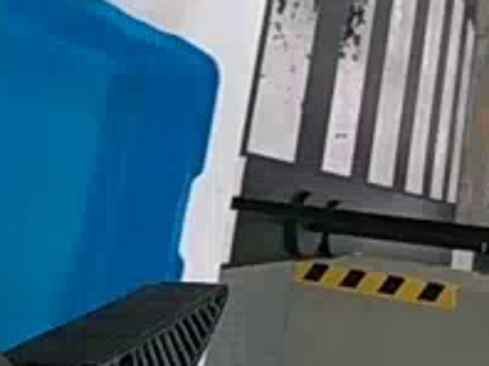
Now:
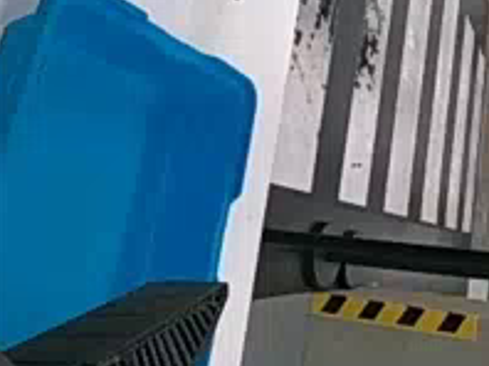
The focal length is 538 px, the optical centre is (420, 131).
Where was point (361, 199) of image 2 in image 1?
[345, 169]
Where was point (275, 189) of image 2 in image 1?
[257, 159]
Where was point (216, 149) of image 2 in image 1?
[177, 126]
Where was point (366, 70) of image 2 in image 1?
[352, 40]
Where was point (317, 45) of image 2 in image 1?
[301, 15]
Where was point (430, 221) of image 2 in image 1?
[415, 191]
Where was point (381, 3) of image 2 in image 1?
out of view
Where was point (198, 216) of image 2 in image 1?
[160, 192]
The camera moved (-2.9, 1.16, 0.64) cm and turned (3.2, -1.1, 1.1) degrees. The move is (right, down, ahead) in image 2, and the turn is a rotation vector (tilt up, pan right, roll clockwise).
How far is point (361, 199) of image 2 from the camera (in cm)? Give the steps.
In image 1: (345, 169)
Lens distortion: small
Corrected for the turn = (345, 169) rotated by (-3.2, 1.1, -1.1) degrees = (356, 201)
Parallax in x = 356 - 361 = -5 px, too small to triangulate
Depth by eye ~ 308.8 cm
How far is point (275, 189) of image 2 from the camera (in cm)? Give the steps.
In image 1: (257, 159)
Lens distortion: small
Corrected for the turn = (257, 159) rotated by (-3.2, 1.1, -1.1) degrees = (268, 192)
Parallax in x = 268 - 275 = -7 px, too small to triangulate
Depth by eye ~ 216.0 cm
